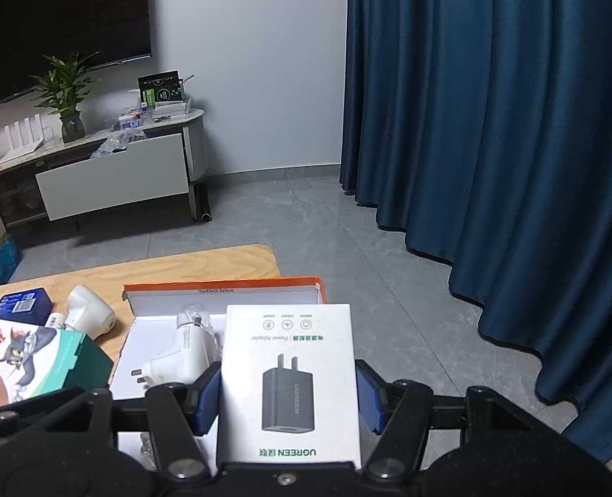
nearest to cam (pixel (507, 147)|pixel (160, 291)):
pixel (160, 291)
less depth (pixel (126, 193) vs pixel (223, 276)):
pixel (223, 276)
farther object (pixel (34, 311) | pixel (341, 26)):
pixel (341, 26)
